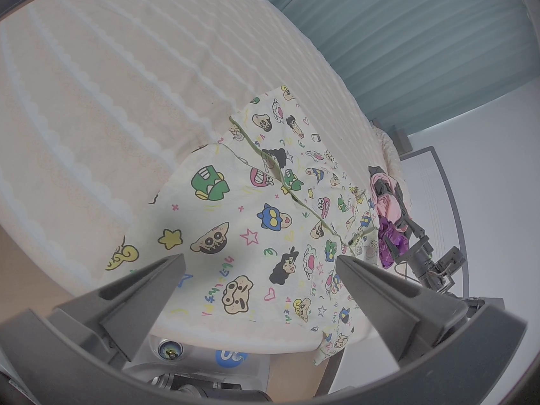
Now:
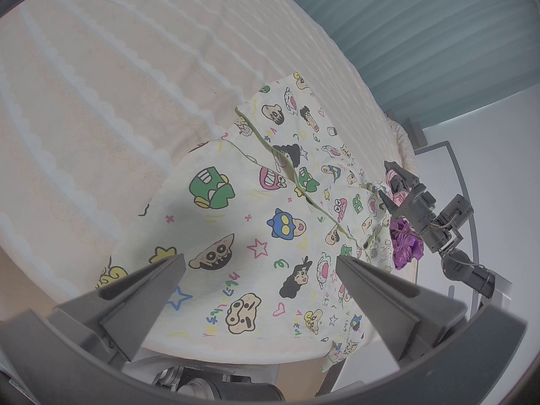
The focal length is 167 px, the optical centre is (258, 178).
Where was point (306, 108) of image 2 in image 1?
[292, 117]
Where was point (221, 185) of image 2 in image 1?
[217, 181]
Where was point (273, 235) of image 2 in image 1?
[263, 226]
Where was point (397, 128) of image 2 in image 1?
[382, 135]
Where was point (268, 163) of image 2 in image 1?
[258, 164]
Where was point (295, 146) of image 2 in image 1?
[281, 150]
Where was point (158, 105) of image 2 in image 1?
[164, 112]
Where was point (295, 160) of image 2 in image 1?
[281, 162]
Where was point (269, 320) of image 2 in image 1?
[261, 303]
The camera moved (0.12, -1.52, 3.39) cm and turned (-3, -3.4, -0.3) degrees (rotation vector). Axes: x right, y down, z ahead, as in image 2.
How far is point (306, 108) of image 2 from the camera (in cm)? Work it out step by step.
Match in image 1: (292, 117)
Lens distortion: small
With the camera's turn undone = (292, 117) rotated by (3, 3.4, 0.3) degrees = (304, 106)
Disparity in x = 304 − 306 = -2 px, too small to triangulate
Depth ≈ 33.5 cm
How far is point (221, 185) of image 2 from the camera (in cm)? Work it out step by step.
Match in image 1: (217, 181)
Lens distortion: small
With the camera's turn undone = (217, 181) rotated by (3, 3.4, 0.3) degrees = (227, 172)
Disparity in y = 172 − 185 = -13 px
Pixels from centre = 172 − 178 = -6 px
Depth = (focal length × move down − pixels from centre × move ahead) / disparity = (167 × (-1.52) − (-6) × 3.39) / (-13) = (-253.84 − (-20.34)) / (-13) = -233.5 / (-13) = 18.0 cm
